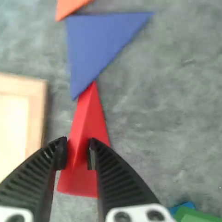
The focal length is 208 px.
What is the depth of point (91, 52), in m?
0.121
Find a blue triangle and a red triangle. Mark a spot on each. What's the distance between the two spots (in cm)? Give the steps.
Blue triangle: at (96, 41), depth ≈ 11.9 cm
Red triangle: at (83, 120), depth ≈ 12.0 cm
Offset in the image plane ≈ 4.6 cm
Depth offset = 12.0 - 11.9 = 0.1 cm
Total distance = sqrt(offset in the image plane^2 + depth offset^2) = sqrt(4.6^2 + 0.1^2) = 4.6 cm
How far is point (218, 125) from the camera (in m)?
0.138
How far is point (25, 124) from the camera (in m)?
0.138
